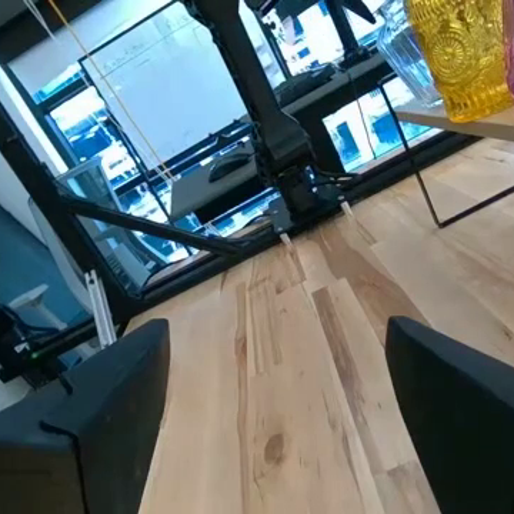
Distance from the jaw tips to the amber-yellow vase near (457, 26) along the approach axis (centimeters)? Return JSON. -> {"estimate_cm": 25.1}
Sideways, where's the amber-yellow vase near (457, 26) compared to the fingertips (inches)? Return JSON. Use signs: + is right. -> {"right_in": 5.5}
